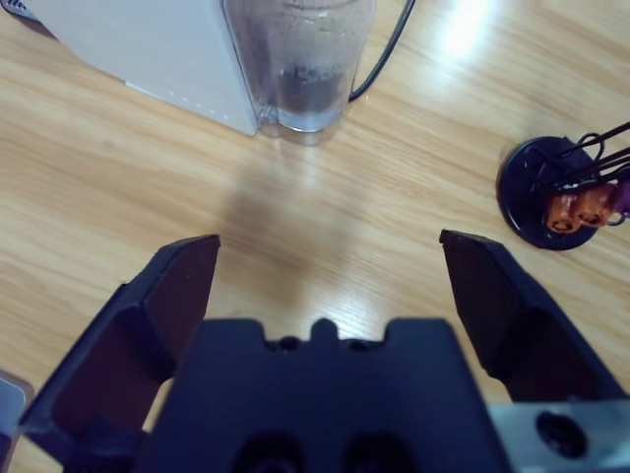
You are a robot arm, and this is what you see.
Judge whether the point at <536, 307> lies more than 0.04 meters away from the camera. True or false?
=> true
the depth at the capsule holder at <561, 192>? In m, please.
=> 0.248 meters
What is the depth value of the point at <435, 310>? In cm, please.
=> 26.8 centimeters
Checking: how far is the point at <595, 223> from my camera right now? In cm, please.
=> 22.3 centimeters
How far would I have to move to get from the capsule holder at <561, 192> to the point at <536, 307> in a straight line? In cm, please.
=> 24.1 centimeters
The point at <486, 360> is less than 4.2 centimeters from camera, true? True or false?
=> false
